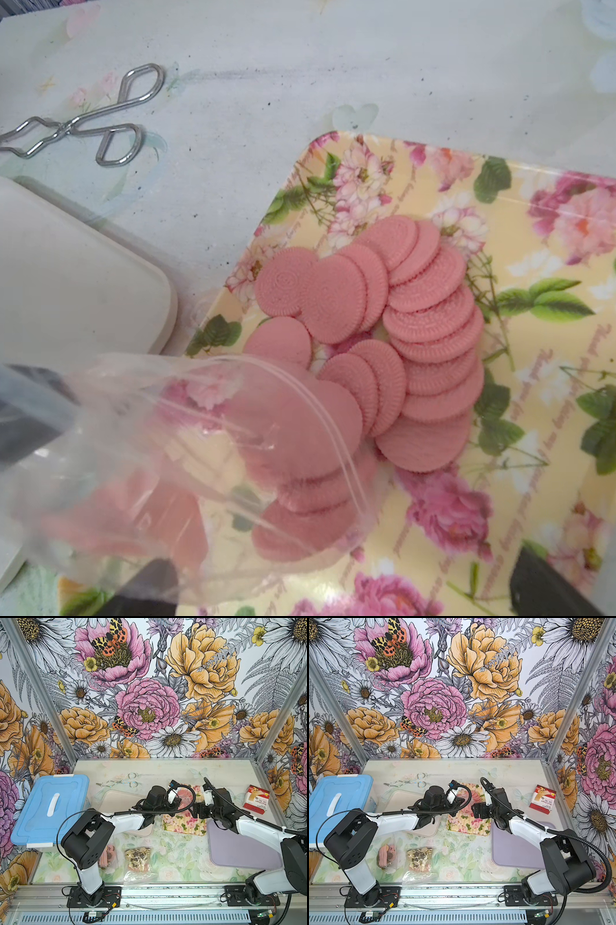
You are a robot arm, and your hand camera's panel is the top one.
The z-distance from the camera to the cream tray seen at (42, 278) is 31.4 cm.
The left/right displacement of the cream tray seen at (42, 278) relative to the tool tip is 24.8 cm to the left.
